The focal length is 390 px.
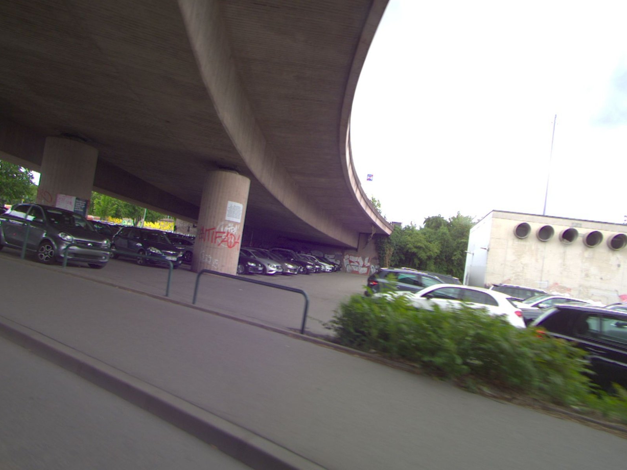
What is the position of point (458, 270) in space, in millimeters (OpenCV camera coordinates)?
(20057, 4755, 52860)

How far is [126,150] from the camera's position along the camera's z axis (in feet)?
61.7

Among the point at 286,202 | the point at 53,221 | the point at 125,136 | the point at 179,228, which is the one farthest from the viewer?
the point at 179,228

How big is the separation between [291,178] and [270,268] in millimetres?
6329

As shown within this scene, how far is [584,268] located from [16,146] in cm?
3800

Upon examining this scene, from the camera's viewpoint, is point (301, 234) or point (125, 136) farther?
point (301, 234)

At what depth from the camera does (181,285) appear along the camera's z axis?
1196 cm

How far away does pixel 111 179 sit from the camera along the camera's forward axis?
34.6 meters

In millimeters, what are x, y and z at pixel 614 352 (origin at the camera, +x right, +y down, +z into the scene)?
(4269, 1609, 5322)

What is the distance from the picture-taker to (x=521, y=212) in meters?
27.7

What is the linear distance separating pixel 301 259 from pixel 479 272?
14640mm

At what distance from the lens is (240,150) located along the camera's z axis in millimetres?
15229

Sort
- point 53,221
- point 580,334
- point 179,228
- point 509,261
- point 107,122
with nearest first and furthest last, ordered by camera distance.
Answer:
point 580,334, point 53,221, point 107,122, point 509,261, point 179,228

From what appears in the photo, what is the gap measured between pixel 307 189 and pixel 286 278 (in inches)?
301

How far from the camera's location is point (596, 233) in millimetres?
26294

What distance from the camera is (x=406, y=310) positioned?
20.6 ft

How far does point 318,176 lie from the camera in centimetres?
2528

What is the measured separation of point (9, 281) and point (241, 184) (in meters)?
10.7

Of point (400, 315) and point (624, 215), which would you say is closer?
point (400, 315)

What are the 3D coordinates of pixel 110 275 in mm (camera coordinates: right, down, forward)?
(-5663, 1095, 10939)

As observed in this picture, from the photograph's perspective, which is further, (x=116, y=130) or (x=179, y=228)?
(x=179, y=228)

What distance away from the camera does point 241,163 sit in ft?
55.2

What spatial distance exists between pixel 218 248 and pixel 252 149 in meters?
4.51
